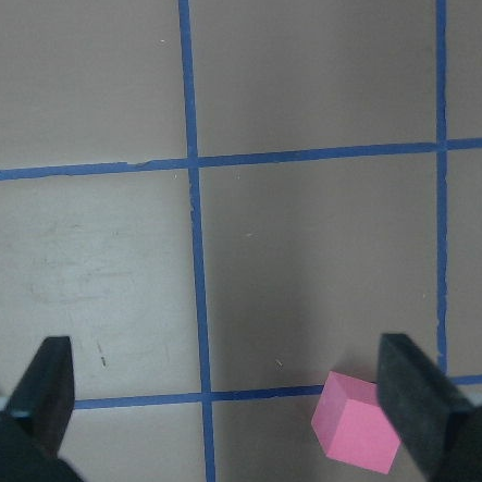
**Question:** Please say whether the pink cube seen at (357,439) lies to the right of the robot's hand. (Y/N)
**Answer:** Y.

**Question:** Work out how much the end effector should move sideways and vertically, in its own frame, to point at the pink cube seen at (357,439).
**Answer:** 0.134m to the right, 0.213m down.

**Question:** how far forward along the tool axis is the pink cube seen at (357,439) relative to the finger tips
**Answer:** ~0.261m.

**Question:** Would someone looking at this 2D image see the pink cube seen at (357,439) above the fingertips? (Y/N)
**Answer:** N.

